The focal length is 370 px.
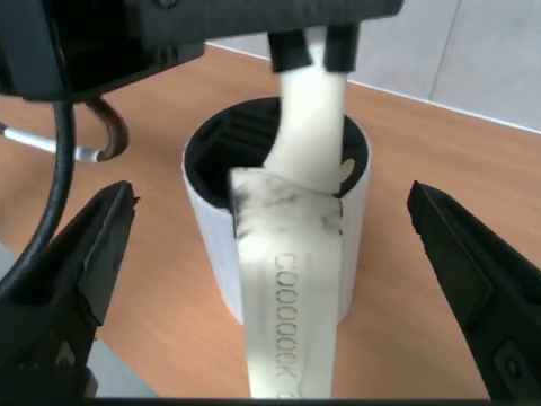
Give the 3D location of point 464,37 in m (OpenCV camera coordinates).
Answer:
(0.281, -0.240, 0.551)

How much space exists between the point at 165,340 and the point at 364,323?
22.2 cm

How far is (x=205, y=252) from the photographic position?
485 mm

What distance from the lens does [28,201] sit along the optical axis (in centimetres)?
57.8

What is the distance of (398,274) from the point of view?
1.479 ft

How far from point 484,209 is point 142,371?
1.559 feet

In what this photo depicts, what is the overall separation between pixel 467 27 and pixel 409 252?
336 mm

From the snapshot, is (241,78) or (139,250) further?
(241,78)

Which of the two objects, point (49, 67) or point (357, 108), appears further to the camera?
point (357, 108)

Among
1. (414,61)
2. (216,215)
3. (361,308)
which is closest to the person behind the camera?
(216,215)

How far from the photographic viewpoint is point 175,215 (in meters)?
0.536

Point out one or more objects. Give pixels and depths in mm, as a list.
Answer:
- white ribbed holder (209, 147): 301 mm

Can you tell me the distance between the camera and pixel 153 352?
398 mm

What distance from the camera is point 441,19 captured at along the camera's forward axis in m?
0.552

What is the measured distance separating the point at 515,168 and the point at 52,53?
0.621m

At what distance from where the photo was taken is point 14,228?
537mm

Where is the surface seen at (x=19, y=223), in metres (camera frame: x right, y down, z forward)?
(-0.389, 0.032, 0.544)

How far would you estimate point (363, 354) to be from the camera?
0.388 meters
